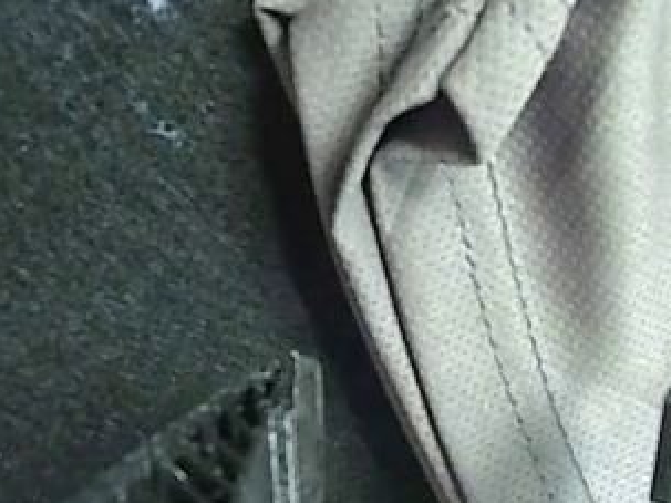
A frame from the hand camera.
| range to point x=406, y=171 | 13 centimeters |
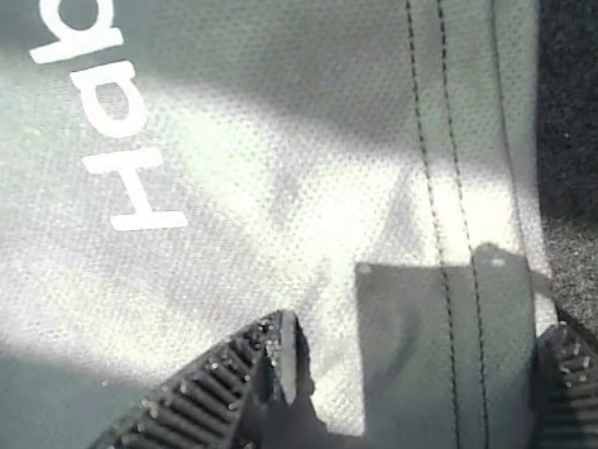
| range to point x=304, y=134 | 13 centimeters |
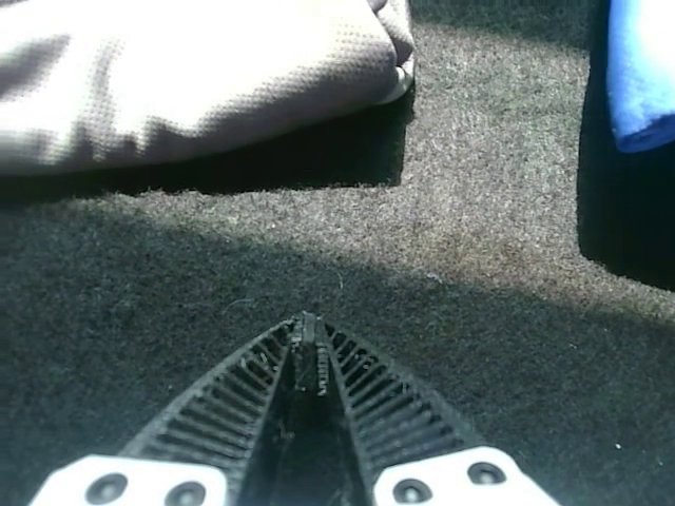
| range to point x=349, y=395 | 10 centimeters |
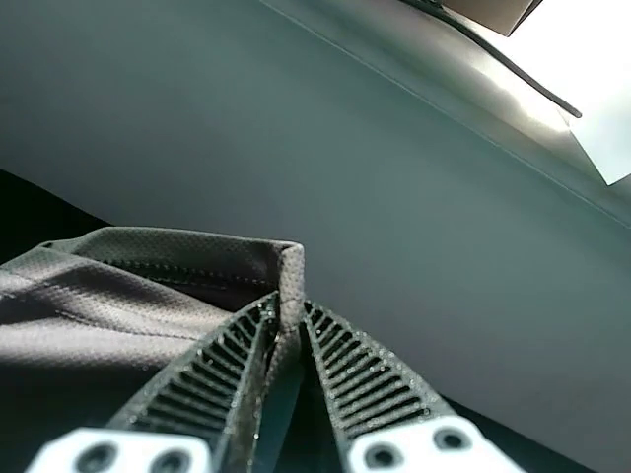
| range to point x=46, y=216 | 40 centimeters |
